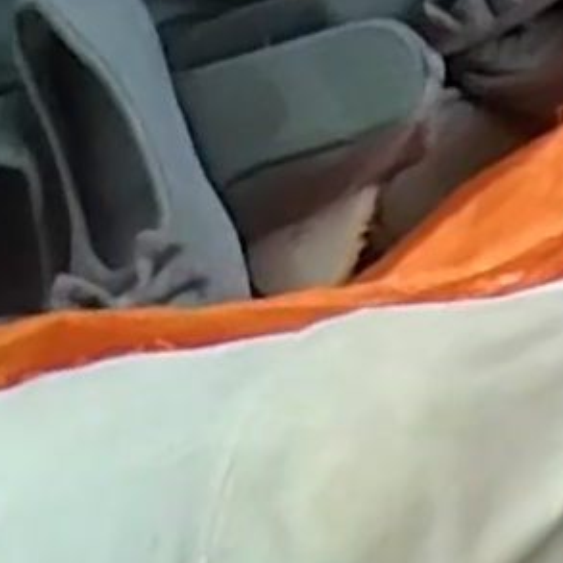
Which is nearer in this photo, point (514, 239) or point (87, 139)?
point (514, 239)

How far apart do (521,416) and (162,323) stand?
0.221 meters

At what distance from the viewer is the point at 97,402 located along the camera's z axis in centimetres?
40.6

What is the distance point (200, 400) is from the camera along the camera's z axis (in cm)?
39.2

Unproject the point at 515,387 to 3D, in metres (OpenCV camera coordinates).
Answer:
(0.064, 0.029, 0.384)

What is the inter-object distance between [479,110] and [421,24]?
0.275 feet

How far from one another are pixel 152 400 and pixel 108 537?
0.176 ft

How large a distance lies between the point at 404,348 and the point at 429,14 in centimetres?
35.2

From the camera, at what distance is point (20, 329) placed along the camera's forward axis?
57.1 centimetres

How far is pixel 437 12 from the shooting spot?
27.90 inches

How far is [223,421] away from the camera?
382 mm

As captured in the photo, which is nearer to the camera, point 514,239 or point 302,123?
point 514,239

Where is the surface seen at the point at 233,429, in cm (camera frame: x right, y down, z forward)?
(-1.3, 4.1, 37.9)

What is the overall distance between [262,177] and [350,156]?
0.047m

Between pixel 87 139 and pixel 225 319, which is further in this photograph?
pixel 87 139

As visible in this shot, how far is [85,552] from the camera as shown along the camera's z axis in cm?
35.2

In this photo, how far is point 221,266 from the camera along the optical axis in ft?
2.169

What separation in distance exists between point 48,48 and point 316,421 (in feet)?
1.225

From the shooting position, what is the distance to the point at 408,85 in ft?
2.216

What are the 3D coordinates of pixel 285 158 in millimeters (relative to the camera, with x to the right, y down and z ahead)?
(2, -62, 691)

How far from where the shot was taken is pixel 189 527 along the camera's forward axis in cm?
36.1
